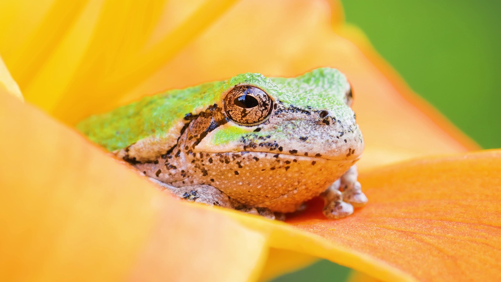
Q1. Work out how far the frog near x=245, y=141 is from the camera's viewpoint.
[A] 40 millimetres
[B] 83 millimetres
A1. B

